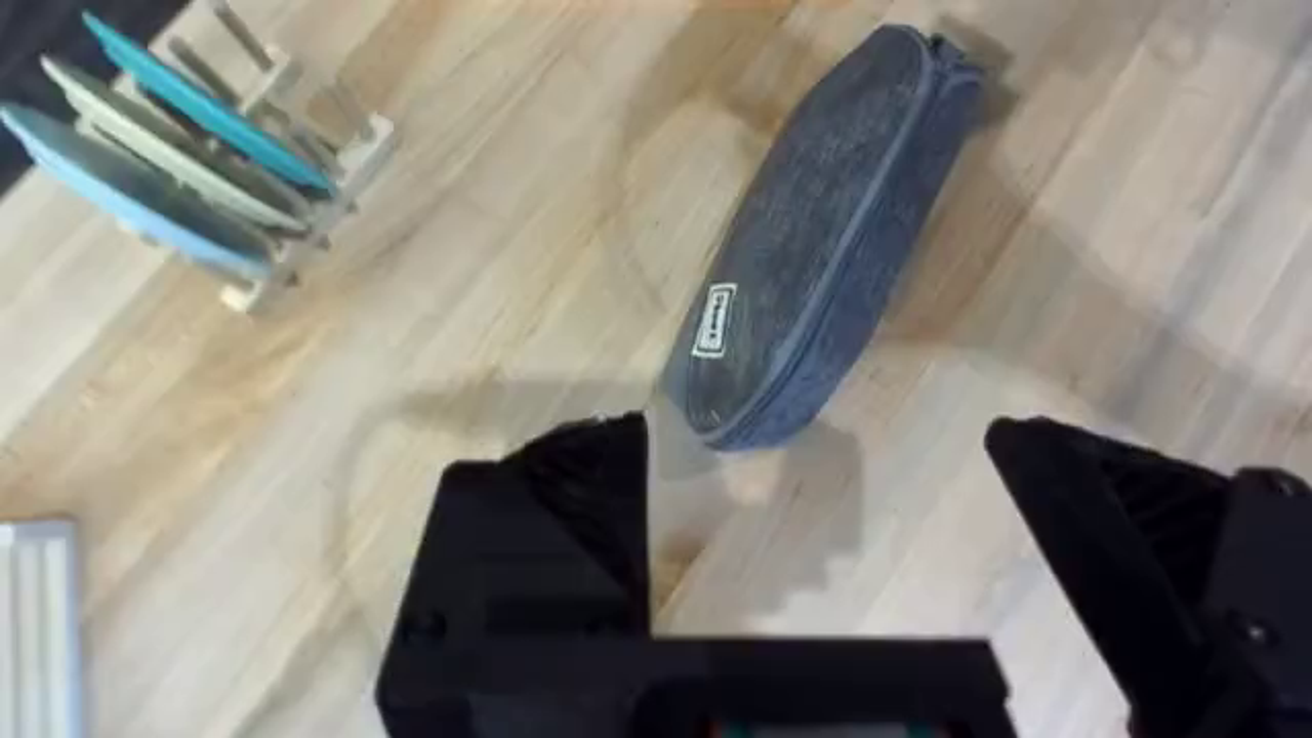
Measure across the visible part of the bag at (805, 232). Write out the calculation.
Real size ≈ 8.8 cm
Edge pixels: (740, 201), (896, 277)
Size in the image = sqrt((896 - 740)^2 + (277 - 201)^2) = 174 px
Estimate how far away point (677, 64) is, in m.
0.432
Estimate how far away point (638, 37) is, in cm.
43.2
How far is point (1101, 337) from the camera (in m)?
0.430
